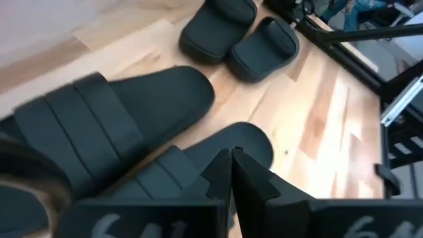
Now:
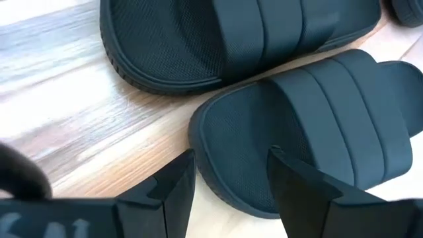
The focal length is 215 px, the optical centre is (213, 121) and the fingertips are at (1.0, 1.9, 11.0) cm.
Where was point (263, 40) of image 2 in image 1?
[86, 171]
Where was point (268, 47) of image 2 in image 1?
[93, 173]
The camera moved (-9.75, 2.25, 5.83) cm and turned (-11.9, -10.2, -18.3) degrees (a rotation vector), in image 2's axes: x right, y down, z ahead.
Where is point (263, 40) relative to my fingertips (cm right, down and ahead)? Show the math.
Same point in image 1: (86, 171)
Lens distortion: small
With the camera's turn undone = (86, 171) rotated by (11.9, 10.2, 18.3) degrees = (132, 91)
Disparity in x = 132 - 263 = -131 px
Pixels from centre = 132 - 213 = -81 px
Depth = (focal length × move right - pixels from centre × move ahead) / disparity = (215 × (-9.75) - (-81) × 5.83) / (-131) = (-2096.25 - (-472.23)) / (-131) = -1624.02 / (-131) = 12.4 cm
Right of the camera = (x - centre x) × depth / focal length = (263 - 213) × 12.4 / 215 = 2.9 cm
Down from the camera = (y - centre y) × depth / focal length = (40 - 121) × 12.4 / 215 = -4.7 cm
From the fingertips = (right, down, depth) - fingertips = (2.9, -4.7, 12.4) - (1.0, 1.9, 11.0) = (1.9, -6.6, 1.4) cm
Between the fingers? no
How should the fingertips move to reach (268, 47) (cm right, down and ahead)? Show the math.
Same point in image 1: (93, 173)
Lens distortion: small
With the camera's turn undone = (93, 173) rotated by (11.9, 10.2, 18.3) degrees = (137, 95)
Disparity in x = 137 - 268 = -131 px
Pixels from centre = 137 - 213 = -76 px
Depth = (focal length × move right - pixels from centre × move ahead) / disparity = (215 × (-9.75) - (-76) × 5.83) / (-131) = (-2096.25 - (-443.08)) / (-131) = -1653.17 / (-131) = 12.6 cm
Right of the camera = (x - centre x) × depth / focal length = (268 - 213) × 12.6 / 215 = 3.2 cm
Down from the camera = (y - centre y) × depth / focal length = (47 - 121) × 12.6 / 215 = -4.3 cm
From the fingertips = (right, down, depth) - fingertips = (3.2, -4.3, 12.6) - (1.0, 1.9, 11.0) = (2.2, -6.2, 1.6) cm
Between the fingers? no
